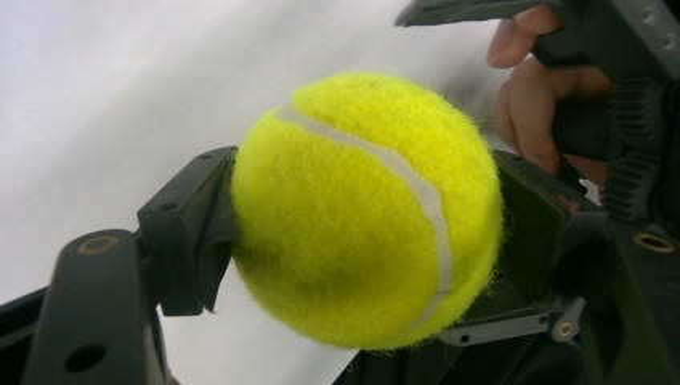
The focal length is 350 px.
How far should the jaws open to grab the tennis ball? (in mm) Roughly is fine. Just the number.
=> 64
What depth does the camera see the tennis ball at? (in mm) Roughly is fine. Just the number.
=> 74
